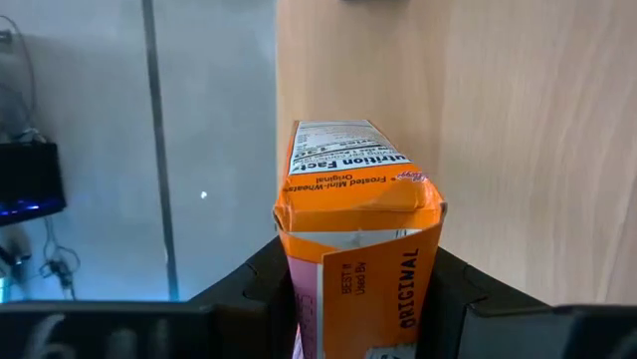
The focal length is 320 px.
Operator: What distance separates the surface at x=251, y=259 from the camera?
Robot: 3.0 inches
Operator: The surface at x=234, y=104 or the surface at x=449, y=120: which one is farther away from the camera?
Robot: the surface at x=234, y=104
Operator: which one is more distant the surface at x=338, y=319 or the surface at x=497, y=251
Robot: the surface at x=497, y=251
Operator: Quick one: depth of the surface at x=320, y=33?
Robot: 7.6 inches
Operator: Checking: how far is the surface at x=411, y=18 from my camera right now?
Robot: 6.8 inches
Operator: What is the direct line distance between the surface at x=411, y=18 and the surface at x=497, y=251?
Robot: 5.4 inches
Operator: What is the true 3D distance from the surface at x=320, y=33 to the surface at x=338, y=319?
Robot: 6.8 inches
